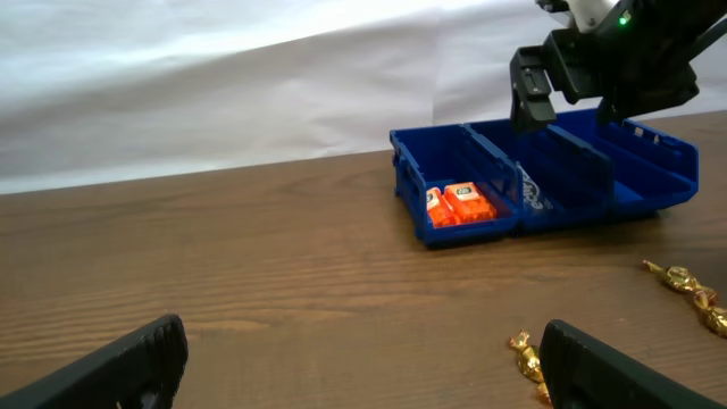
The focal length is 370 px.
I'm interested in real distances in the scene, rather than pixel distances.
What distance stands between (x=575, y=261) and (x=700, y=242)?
0.459 feet

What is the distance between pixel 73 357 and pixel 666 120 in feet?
3.062

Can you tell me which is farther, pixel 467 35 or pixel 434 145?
pixel 467 35

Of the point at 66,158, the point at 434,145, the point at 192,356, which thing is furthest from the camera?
the point at 66,158

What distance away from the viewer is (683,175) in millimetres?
391

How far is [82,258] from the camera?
42.8cm

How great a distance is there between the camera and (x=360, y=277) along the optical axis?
1.214ft

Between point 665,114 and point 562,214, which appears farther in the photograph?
point 665,114

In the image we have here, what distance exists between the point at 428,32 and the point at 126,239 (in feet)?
1.632

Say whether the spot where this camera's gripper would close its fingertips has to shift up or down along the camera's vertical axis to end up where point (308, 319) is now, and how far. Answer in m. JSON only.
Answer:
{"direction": "down", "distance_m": 0.066}

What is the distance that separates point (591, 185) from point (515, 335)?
0.207 meters

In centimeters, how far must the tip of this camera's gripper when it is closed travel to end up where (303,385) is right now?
20.5

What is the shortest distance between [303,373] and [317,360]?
0.56 inches

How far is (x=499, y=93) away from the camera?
23.66 inches

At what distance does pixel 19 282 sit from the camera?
0.398 metres

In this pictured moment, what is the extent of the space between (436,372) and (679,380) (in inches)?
6.58

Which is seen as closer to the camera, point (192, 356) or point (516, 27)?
point (192, 356)

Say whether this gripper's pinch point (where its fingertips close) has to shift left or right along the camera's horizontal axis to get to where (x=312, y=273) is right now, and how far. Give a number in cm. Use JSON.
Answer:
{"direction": "left", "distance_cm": 4.4}

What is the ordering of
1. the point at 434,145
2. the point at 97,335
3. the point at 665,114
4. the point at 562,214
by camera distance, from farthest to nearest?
the point at 665,114 > the point at 434,145 > the point at 562,214 > the point at 97,335

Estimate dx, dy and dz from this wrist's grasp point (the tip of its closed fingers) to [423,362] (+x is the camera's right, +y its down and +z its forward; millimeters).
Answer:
(52, 85, 185)

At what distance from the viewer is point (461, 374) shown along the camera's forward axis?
272 millimetres

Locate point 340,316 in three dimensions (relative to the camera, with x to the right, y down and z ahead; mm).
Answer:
(-14, 99, 328)

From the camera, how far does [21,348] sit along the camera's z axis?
0.320 meters

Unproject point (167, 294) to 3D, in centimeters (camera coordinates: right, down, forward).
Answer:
(-18.8, 8.9, 36.6)

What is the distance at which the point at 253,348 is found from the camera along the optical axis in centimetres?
30.4

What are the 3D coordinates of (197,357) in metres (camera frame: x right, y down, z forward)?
(-0.130, 0.124, 0.300)

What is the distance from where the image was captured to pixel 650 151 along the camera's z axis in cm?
41.8
